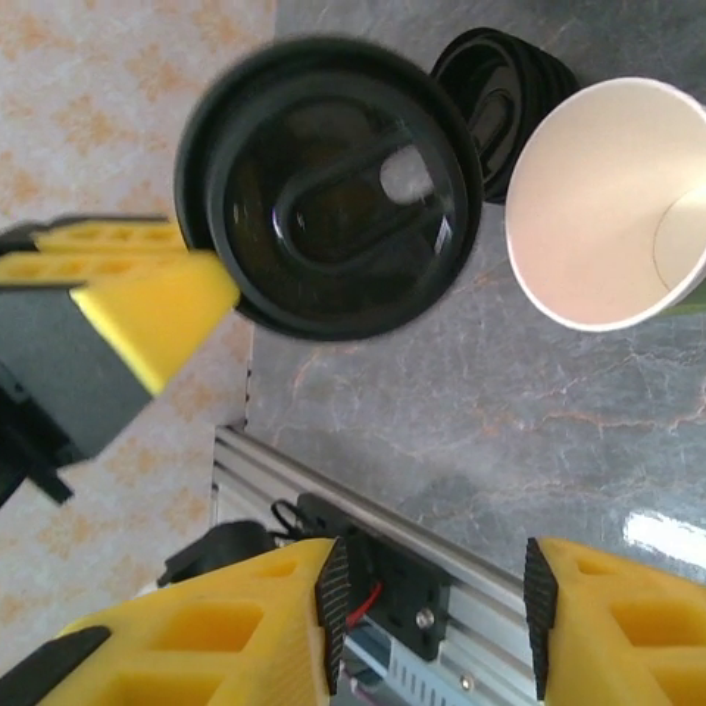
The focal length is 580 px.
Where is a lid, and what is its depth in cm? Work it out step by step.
Pixel: (328, 172)
Edge pixels: (236, 66), (425, 308)
Apparent size = √((425 − 236)² + (308 − 66)²) = 307 px
Real size ≈ 8.1 cm
Distance from the camera = focal length × real size ÷ apparent size = 580 × 8.1 ÷ 307 = 15.3 cm
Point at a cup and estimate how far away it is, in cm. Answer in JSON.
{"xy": [639, 219], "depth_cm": 28.6}
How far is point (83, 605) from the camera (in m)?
0.63
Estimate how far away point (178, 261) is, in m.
0.16
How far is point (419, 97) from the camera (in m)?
0.15
